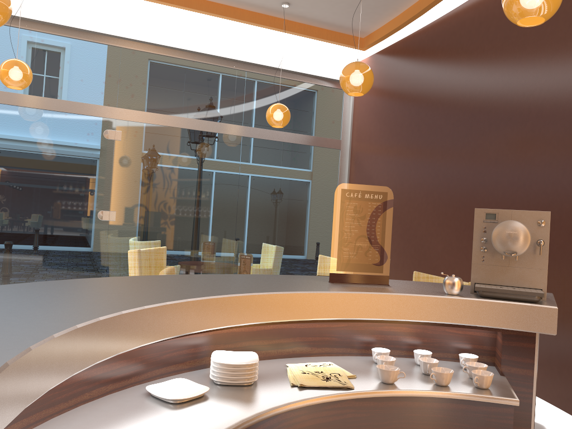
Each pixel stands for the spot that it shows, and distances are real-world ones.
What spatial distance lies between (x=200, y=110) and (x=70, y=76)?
1610 millimetres

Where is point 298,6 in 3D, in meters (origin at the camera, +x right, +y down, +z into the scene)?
(0.15, -2.54, 6.05)

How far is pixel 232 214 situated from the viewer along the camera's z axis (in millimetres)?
6733

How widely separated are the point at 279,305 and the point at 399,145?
4.95 meters

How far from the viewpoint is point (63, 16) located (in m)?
5.81

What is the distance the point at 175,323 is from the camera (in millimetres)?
1345

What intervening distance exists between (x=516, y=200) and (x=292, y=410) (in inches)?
140

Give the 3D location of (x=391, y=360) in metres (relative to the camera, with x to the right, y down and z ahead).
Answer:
(0.38, 0.53, 1.81)

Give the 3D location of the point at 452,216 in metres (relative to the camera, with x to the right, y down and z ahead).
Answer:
(1.75, 0.02, 5.20)

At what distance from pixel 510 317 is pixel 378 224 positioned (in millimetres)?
609

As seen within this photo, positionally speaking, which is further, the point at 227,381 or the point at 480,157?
the point at 480,157

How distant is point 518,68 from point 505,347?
11.1 feet

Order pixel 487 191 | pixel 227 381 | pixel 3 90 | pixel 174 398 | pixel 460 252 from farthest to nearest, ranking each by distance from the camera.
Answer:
pixel 3 90, pixel 460 252, pixel 487 191, pixel 227 381, pixel 174 398

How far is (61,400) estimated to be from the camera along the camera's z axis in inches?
48.4

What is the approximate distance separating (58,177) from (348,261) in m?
4.88

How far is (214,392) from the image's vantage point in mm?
1453

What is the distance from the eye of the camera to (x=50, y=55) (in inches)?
230

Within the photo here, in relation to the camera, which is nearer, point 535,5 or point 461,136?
point 535,5

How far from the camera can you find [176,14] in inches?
245

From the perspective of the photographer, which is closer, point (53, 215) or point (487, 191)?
point (487, 191)

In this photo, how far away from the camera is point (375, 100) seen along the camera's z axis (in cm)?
683

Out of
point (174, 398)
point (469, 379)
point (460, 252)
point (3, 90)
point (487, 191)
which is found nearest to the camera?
point (174, 398)

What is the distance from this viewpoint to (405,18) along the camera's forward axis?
5948 mm
